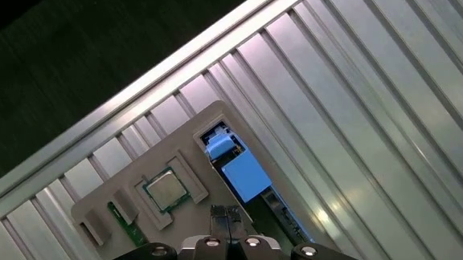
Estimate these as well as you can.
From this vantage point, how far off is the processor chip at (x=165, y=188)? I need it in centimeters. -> 32.9 centimeters
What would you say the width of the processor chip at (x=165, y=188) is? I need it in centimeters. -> 3.3 centimeters
